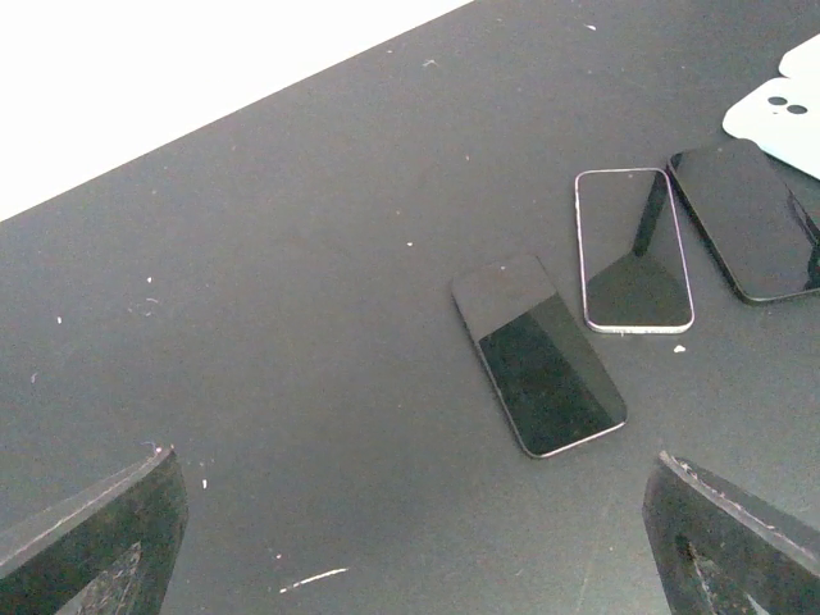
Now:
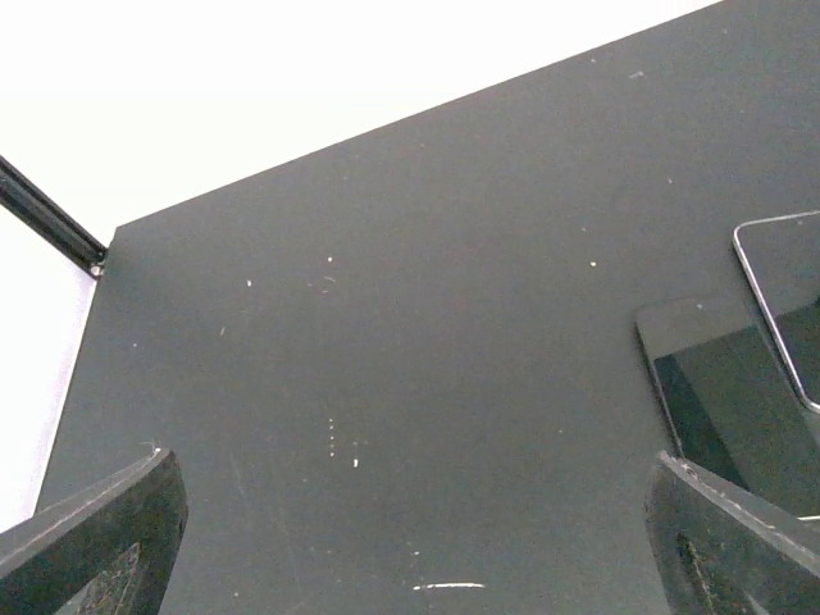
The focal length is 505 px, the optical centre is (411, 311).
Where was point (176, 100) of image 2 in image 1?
out of view
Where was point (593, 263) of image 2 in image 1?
[410, 243]
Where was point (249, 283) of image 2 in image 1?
[59, 320]
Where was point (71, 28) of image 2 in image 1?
out of view
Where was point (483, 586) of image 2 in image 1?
[347, 569]
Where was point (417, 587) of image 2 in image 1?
[283, 589]
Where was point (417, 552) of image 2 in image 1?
[278, 556]
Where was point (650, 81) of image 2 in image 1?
[442, 67]
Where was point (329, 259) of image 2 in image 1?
[149, 279]
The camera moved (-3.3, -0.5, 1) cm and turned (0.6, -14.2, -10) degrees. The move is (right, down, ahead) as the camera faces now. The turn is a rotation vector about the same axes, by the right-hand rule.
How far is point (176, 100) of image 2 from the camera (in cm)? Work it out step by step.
In image 1: out of view, so can't triangulate
Depth: about 52.8 cm
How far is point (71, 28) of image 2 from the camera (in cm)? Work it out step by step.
In image 1: out of view, so can't triangulate
Depth: about 45.9 cm
